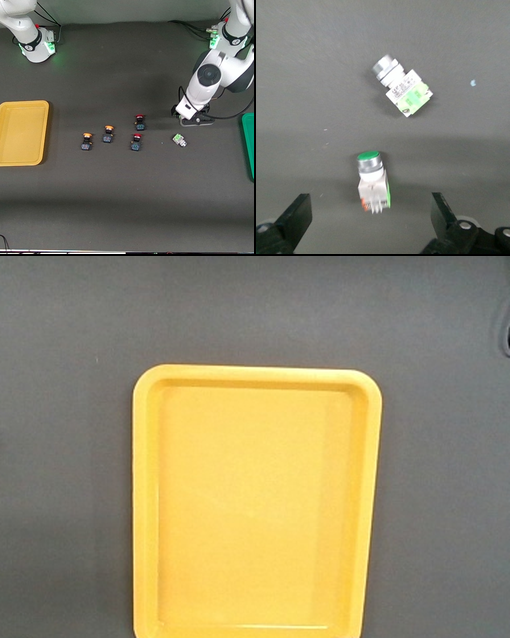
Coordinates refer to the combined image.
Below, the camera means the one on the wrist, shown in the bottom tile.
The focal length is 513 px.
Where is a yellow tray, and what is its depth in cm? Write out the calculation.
Location: (255, 515)
Endpoints: (132, 509), (372, 513)
Size in the image = √((372 − 132)² + (513 − 509)²) = 240 px
Physical size ≈ 26.8 cm
Depth = focal length × physical size ÷ size in the image = 513 × 26.8 ÷ 240 = 57.3 cm
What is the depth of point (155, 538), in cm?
59.3
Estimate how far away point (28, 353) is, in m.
0.561
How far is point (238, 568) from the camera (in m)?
0.608
